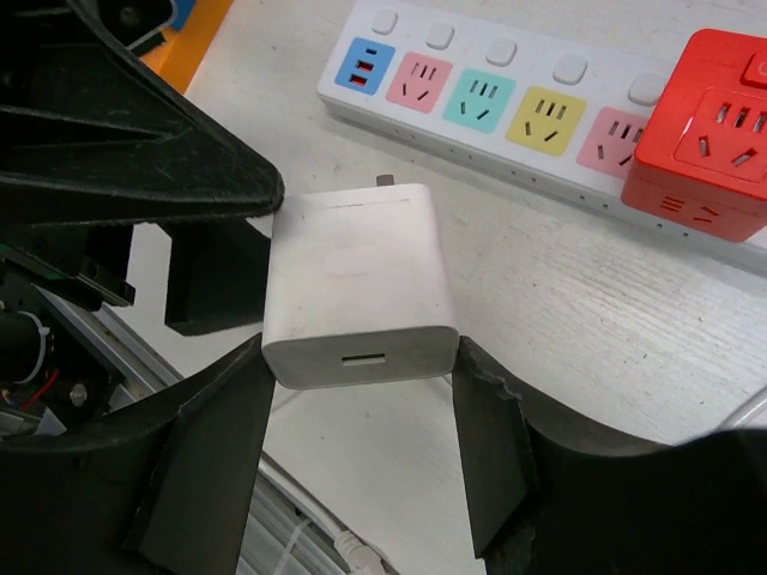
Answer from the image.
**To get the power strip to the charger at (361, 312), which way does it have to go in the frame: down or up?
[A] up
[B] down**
B

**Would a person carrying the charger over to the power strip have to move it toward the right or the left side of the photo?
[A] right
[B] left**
A

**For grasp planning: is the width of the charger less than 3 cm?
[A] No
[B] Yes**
A

